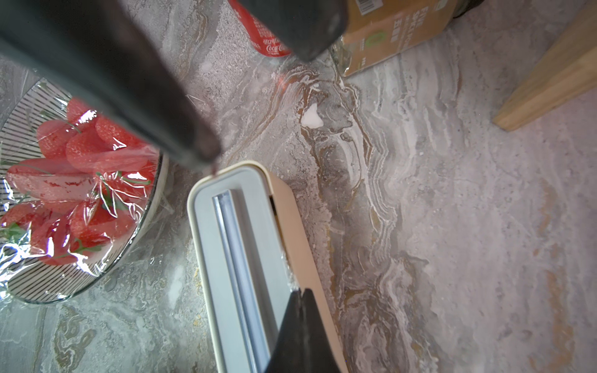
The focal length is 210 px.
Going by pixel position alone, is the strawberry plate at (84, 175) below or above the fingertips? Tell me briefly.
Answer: The strawberry plate at (84, 175) appears above the fingertips in the image.
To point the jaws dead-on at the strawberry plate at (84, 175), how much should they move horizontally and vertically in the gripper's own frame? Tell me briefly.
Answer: You'd move 6.6 in left and 0.8 in up.
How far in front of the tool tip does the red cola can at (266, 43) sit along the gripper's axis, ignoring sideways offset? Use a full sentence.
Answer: In the gripper's forward direction, the gap from the tips to the red cola can at (266, 43) measures 5.6 in.
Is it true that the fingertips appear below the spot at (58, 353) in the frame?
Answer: No.
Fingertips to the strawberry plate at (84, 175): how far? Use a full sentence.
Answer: Distance from the claw tips to the strawberry plate at (84, 175) is estimated at 7.4 in.
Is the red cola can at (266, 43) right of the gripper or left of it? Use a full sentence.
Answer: The lateral correction needed for the red cola can at (266, 43) is to the left.
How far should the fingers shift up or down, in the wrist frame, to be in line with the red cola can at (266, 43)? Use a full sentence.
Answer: For the arm to point straight at the red cola can at (266, 43), its up/down shift in the gripper's own frame is 4.2 in up.
